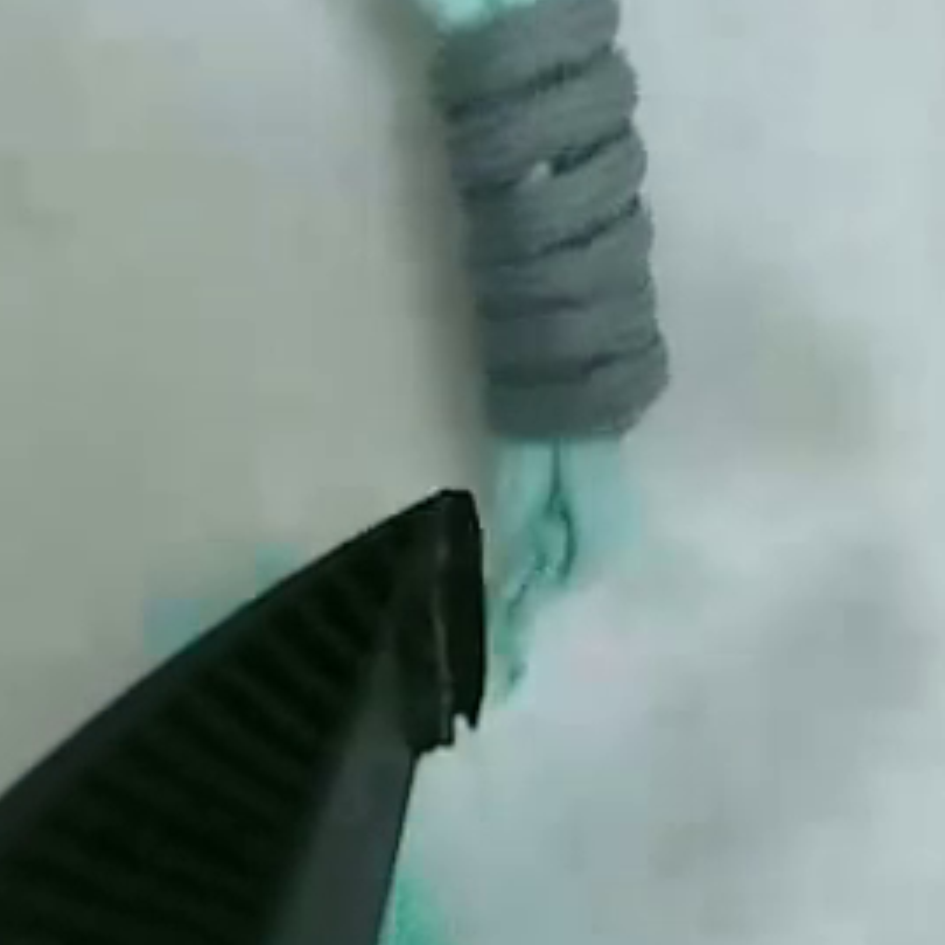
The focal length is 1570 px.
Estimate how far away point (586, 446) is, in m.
0.148
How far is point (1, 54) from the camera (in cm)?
14.1
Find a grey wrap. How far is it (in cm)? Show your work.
Position in the image: (530, 89)
Opposite edges: (522, 7), (593, 435)
Size in pixels = √((593 − 522)² + (435 − 7)²) = 434 px
True size ≈ 3.9 cm
Distance from the camera = focal length × true size / size in pixels = 1570 × 3.9 / 434 = 14.1 cm
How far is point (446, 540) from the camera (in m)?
0.126
